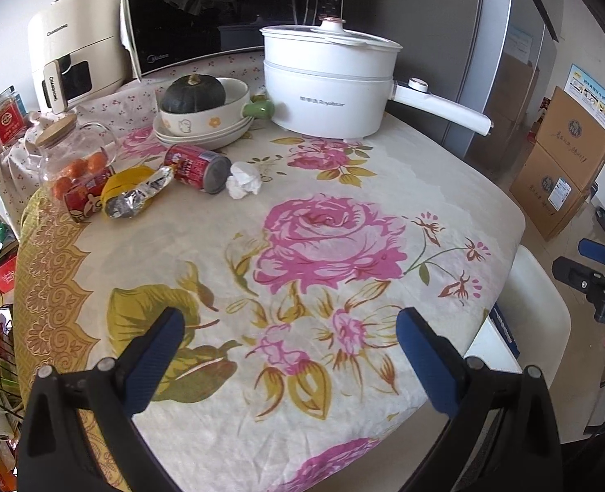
1. So how far away from us is the yellow foil wrapper at x=136, y=190 in this picture, in cm?
25.2 centimetres.
2. How far do you reckon the yellow foil wrapper at x=136, y=190 is from the crumpled white tissue at x=243, y=180, in cm?
13.7 centimetres.
3. Range to the point at x=376, y=272, in cm?
24.4 centimetres.
4. Where along the depth axis is the dark squash at x=194, y=93, counting from the camera, in cm?
28.8 centimetres.
5. How far off is the flowered tablecloth at x=300, y=235 from whoever took this picture, in cm?
26.6 centimetres.
